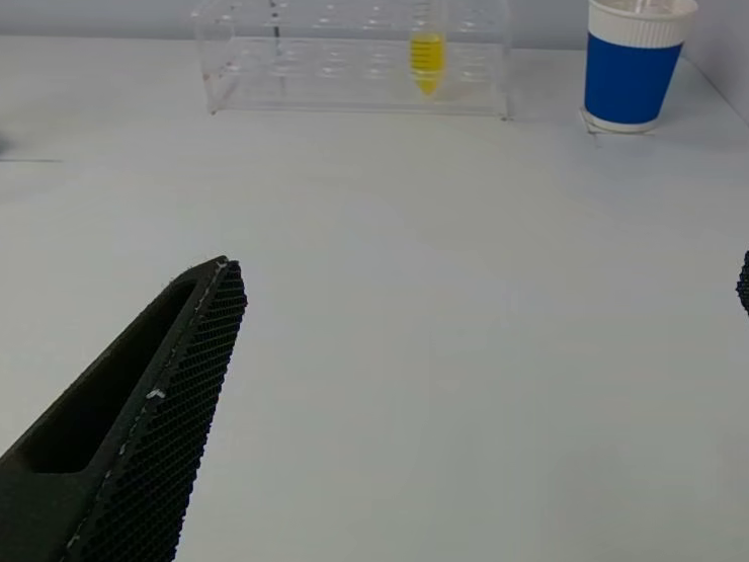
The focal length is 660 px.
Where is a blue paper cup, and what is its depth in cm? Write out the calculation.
Location: (636, 38)
Endpoints: (636, 132), (642, 11)
Size in pixels = √((642 - 636)² + (132 - 11)²) = 121 px
Physical size ≈ 8.9 cm
Distance = focal length × physical size / size in pixels = 660 × 8.9 / 121 = 48.5 cm
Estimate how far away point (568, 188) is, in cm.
43.6
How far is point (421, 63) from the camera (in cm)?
50.3
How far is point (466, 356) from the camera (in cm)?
30.7
